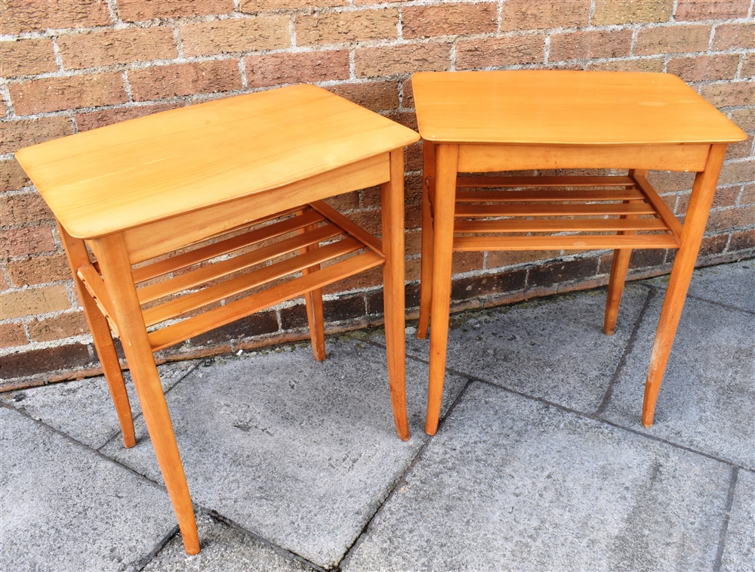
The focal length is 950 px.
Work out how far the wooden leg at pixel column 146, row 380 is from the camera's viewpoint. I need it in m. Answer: ~1.34 metres
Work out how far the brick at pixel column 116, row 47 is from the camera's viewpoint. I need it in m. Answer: ~1.59 metres
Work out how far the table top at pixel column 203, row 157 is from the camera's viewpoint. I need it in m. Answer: ~1.36 metres
